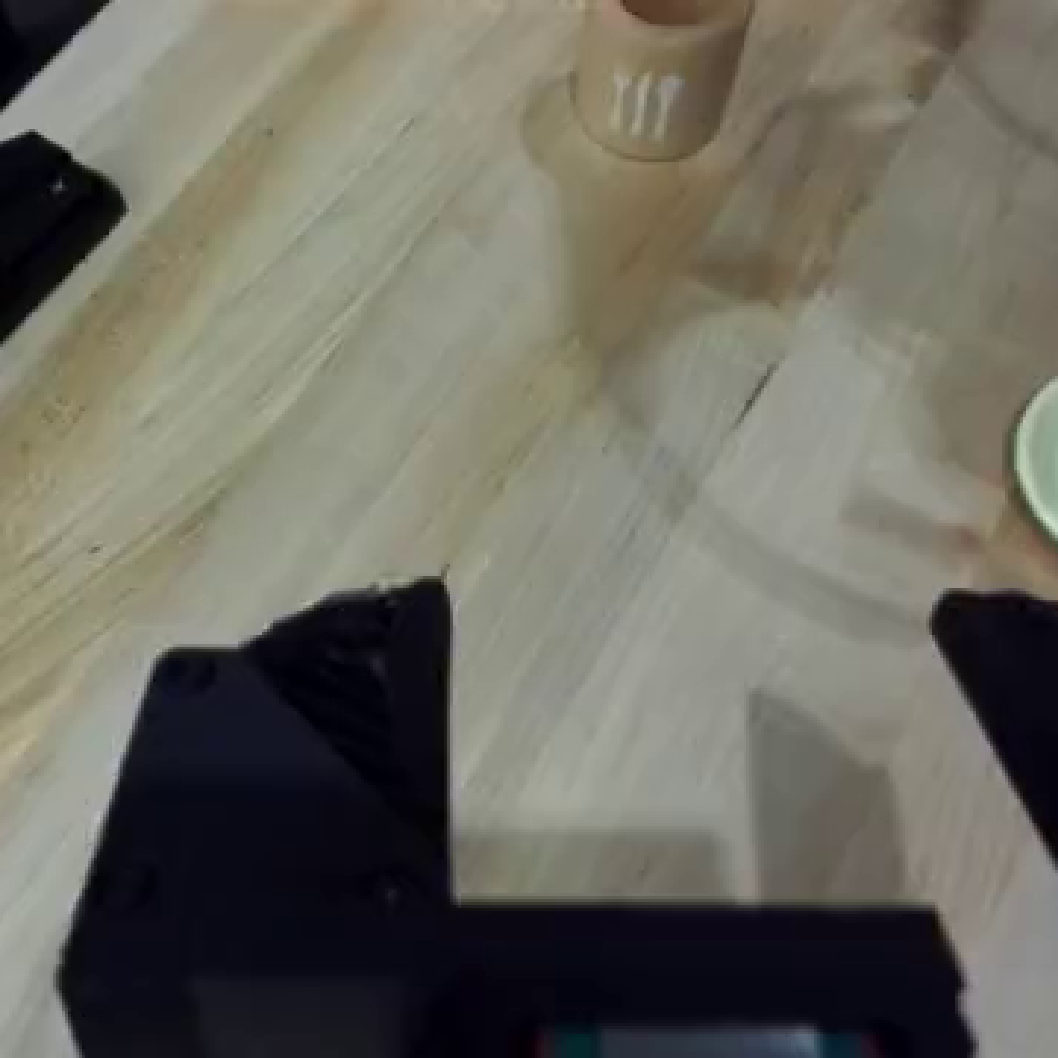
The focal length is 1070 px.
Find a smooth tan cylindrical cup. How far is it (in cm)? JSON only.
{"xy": [659, 45], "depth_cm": 36.9}
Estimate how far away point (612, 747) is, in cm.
33.3
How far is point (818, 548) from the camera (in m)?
0.356
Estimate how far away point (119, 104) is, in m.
0.434
